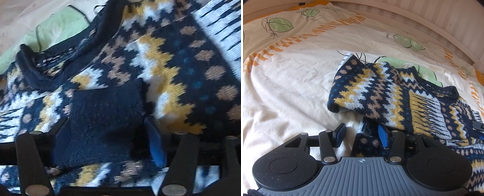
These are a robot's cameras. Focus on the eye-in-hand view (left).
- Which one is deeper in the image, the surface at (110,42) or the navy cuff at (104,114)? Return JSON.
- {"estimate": "surface at (110,42)"}
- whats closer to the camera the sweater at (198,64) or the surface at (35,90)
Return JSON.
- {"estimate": "sweater at (198,64)"}
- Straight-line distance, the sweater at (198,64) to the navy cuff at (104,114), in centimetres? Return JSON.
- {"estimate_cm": 7.3}
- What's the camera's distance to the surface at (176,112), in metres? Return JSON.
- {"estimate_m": 0.140}
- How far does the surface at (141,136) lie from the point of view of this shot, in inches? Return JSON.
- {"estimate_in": 5.7}
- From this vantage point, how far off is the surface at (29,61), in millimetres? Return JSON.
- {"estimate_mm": 307}
